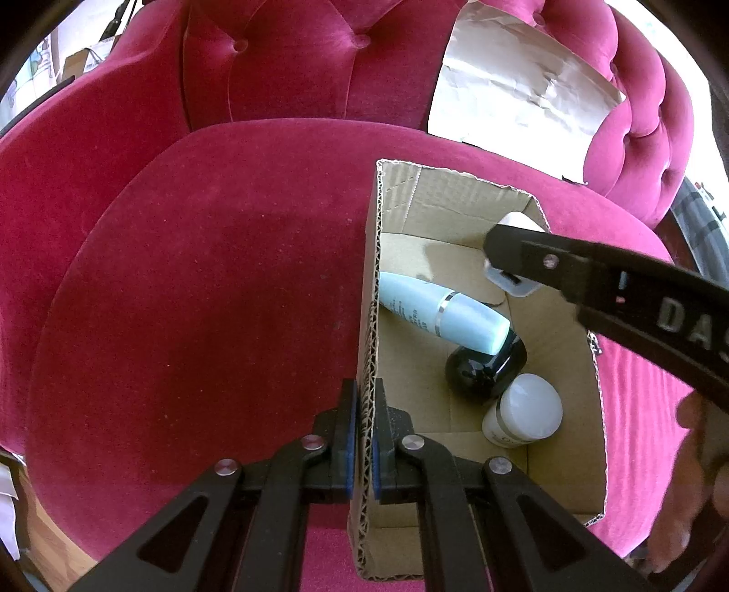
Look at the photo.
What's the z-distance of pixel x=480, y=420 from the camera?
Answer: approximately 15.2 cm
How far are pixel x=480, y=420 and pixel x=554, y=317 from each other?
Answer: approximately 7.8 cm
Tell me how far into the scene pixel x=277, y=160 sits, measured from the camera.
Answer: approximately 26.9 cm
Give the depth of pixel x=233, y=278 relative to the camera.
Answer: approximately 18.9 cm
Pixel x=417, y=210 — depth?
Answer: approximately 19.4 cm
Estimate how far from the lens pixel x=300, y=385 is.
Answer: approximately 15.9 cm
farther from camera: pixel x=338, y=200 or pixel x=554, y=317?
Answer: pixel x=338, y=200
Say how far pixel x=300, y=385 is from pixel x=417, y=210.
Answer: approximately 14.4 cm
